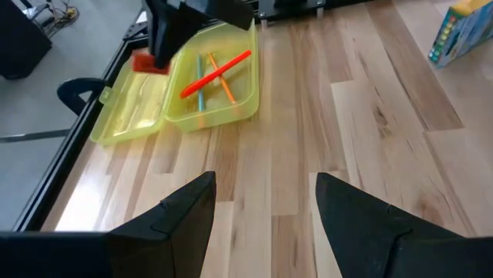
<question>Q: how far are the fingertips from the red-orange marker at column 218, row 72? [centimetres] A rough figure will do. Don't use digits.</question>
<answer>thirty-three centimetres</answer>
